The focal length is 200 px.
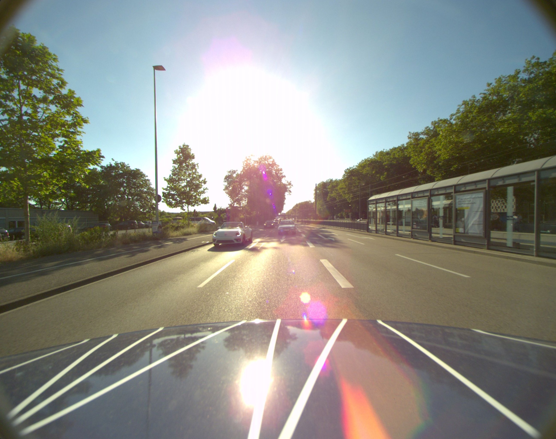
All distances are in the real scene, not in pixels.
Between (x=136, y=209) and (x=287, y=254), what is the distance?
154 ft

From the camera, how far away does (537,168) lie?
6204mm

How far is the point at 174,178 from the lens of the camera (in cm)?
1932

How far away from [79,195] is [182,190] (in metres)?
42.8

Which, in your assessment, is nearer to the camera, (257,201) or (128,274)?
(128,274)

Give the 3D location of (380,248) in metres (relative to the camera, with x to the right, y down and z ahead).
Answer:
(5.27, 1.37, 10.12)

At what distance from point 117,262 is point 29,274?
2.05 metres

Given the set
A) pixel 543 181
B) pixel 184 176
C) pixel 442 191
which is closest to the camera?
pixel 543 181

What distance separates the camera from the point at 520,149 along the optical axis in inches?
807

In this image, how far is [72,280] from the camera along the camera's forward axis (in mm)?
5262

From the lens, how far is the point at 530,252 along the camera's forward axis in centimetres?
745

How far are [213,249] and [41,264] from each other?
6.21m

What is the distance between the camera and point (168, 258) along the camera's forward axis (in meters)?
8.40

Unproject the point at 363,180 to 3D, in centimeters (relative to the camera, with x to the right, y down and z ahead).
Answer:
(2236, -1088, 5196)

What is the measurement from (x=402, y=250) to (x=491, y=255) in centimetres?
293

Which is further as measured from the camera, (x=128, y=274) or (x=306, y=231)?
(x=306, y=231)

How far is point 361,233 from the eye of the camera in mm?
17051

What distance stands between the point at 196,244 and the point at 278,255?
6.42 m

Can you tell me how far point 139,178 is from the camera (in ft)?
150

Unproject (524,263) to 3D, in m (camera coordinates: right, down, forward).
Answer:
(7.38, 1.27, 5.88)

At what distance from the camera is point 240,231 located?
38.7ft

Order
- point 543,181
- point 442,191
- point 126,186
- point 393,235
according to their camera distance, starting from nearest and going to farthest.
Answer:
point 543,181
point 442,191
point 393,235
point 126,186

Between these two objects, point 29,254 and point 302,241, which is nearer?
point 29,254
